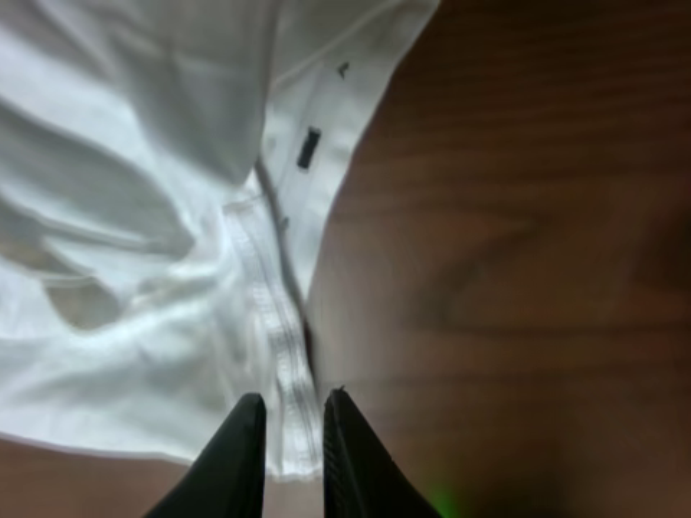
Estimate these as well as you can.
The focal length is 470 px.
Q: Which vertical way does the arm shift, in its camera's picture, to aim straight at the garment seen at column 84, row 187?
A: up
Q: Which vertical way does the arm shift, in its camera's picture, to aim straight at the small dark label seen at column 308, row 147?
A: up
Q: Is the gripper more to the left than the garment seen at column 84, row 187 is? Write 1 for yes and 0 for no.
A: 0
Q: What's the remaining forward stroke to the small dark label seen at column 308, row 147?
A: 9.2 centimetres
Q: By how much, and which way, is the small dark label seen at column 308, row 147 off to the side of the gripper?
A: right by 0.4 centimetres
